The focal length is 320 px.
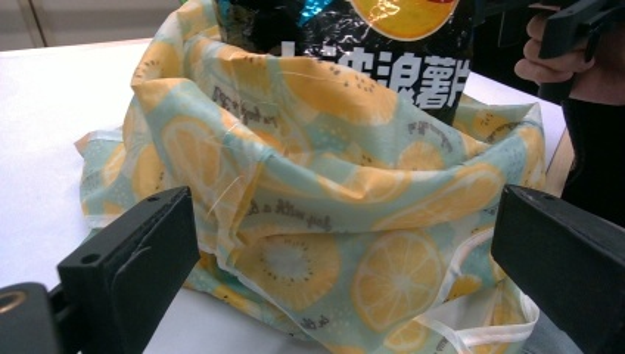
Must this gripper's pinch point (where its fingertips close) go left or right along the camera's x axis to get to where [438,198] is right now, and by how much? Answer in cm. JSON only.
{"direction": "right", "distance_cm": 2.9}

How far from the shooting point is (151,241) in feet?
0.23

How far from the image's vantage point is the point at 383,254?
0.13m

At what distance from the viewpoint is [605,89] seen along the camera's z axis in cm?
26.0

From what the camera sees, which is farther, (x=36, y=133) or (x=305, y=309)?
(x=36, y=133)

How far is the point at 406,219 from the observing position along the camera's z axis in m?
0.10

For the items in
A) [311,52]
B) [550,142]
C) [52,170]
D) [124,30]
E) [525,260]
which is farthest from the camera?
[124,30]

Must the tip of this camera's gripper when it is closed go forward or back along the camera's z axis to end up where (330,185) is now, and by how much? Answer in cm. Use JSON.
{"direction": "back", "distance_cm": 2.1}

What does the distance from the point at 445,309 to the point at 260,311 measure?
0.10 m

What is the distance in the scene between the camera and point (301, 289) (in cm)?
12.7

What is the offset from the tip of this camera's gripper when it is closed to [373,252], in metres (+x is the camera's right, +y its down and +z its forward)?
(0.014, 0.023, 0.012)

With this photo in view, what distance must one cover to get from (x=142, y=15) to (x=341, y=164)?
1611 millimetres

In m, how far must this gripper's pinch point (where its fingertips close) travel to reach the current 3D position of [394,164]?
0.02

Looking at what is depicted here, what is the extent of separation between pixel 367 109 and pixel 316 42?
0.119 ft

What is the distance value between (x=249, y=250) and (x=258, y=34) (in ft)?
0.27

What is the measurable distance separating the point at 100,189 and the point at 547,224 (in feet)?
0.65

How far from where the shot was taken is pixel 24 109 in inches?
10.80

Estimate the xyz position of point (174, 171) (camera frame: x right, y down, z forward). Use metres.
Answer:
(-0.047, -0.002, 0.110)

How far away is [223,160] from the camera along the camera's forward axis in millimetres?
95

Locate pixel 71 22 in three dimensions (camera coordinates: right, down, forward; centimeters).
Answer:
(-91.6, -58.8, 121.1)

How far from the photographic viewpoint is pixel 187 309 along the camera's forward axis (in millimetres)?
168

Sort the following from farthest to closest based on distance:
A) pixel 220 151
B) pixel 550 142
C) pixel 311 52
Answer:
pixel 550 142 > pixel 311 52 > pixel 220 151

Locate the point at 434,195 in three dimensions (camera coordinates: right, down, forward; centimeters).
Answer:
(3.8, 0.6, 9.8)

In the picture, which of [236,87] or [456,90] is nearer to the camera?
[236,87]

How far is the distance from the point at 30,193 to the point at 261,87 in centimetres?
20.0

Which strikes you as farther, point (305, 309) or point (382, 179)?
point (305, 309)

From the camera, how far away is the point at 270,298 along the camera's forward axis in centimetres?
13.2
